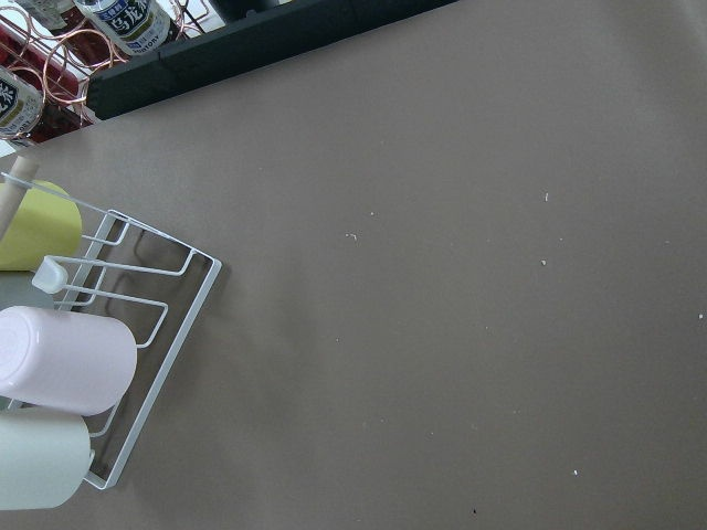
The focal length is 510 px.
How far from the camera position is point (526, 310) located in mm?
411

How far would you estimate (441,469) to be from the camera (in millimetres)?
403

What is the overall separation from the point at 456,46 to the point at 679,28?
18.3 centimetres

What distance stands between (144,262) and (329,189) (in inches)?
7.64

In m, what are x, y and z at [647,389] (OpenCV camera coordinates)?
(0.219, 0.090, 0.382)

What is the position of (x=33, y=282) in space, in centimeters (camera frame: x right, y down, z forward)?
(-20.8, 0.9, 33.3)

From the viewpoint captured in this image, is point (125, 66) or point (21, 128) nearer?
point (125, 66)

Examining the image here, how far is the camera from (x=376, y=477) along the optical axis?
41.3 cm

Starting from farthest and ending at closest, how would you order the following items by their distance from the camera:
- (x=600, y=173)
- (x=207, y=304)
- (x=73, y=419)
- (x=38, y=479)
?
(x=207, y=304), (x=600, y=173), (x=73, y=419), (x=38, y=479)

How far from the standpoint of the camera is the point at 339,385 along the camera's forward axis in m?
0.433

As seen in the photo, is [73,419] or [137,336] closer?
[73,419]

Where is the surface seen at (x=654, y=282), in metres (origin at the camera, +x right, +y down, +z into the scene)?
(0.231, 0.011, 0.394)

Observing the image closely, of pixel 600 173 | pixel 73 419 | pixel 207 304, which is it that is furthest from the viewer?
pixel 207 304

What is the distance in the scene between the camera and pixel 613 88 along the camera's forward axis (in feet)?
1.402

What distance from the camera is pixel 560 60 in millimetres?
442

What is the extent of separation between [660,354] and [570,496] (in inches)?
4.92

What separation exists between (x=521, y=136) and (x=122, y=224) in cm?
38.5

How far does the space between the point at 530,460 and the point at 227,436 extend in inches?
9.88

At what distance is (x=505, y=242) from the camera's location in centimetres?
42.4

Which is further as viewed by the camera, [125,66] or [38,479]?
[125,66]

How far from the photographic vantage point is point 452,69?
463 mm

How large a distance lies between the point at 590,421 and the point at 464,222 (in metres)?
0.182

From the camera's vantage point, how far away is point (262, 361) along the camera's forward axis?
0.452m
